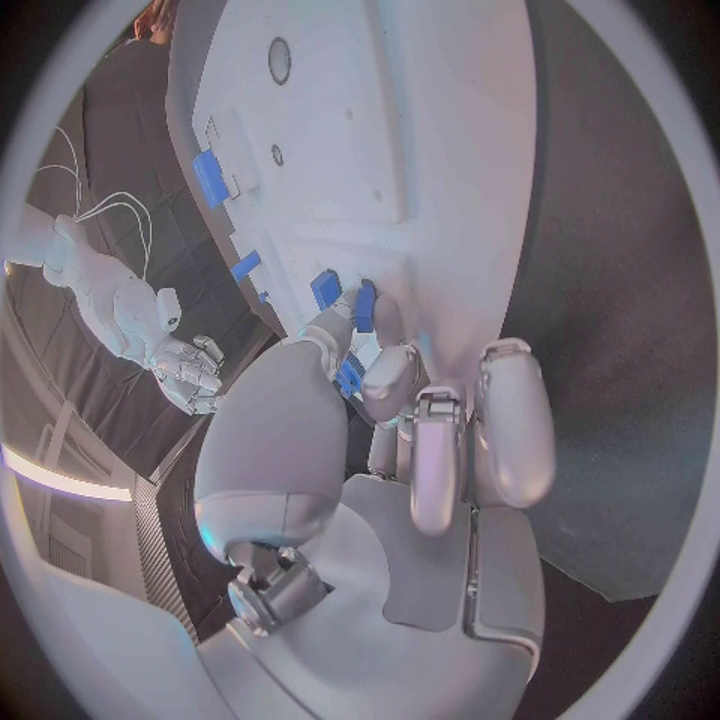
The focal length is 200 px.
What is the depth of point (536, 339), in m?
0.083
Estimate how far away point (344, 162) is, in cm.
8.2
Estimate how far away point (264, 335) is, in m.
1.239
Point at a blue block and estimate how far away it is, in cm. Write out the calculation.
Location: (326, 288)
Endpoints: (313, 294), (340, 284)
Size in the image = sqrt((340 - 313)**2 + (294 - 284)**2) = 29 px
True size ~ 2.0 cm
Depth = focal length * true size / size in the image = 200 * 2.0 / 29 = 13.8 cm
